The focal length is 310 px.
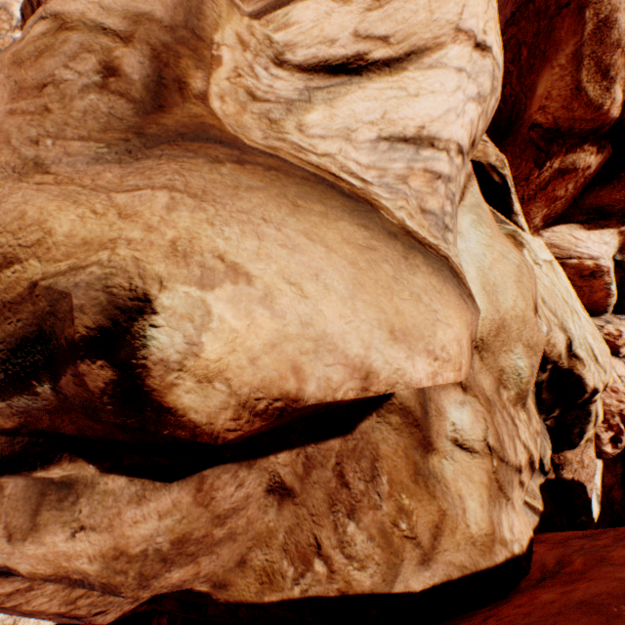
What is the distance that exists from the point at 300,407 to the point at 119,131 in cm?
426

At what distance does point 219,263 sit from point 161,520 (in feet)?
12.8

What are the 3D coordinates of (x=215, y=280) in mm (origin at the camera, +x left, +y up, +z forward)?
(848, 277, 2729)

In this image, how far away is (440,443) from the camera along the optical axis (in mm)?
4957

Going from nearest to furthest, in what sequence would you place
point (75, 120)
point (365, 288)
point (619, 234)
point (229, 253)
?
point (229, 253)
point (365, 288)
point (75, 120)
point (619, 234)

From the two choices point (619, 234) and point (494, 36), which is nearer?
point (494, 36)

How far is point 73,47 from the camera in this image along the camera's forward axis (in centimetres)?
424

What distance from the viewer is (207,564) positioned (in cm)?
467

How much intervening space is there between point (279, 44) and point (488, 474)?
7838mm

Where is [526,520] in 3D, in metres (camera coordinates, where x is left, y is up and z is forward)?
(-4.43, -4.29, 6.45)

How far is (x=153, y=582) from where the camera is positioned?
4395 millimetres

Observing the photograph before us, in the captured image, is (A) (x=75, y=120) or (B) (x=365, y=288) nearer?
(B) (x=365, y=288)

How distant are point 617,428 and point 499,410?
1101 cm

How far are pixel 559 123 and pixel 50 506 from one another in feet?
58.4

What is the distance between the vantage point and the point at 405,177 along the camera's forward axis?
4.08 metres

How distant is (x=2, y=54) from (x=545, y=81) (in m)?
15.9

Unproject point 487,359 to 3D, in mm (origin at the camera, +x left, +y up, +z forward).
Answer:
(-3037, -821, 5414)

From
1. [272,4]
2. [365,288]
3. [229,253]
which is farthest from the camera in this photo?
[272,4]

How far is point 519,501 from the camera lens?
640 cm

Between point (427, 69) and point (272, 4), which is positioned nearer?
point (427, 69)

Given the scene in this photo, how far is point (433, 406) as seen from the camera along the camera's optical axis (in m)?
4.99

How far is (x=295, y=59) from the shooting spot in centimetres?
512

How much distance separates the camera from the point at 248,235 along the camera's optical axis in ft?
9.95
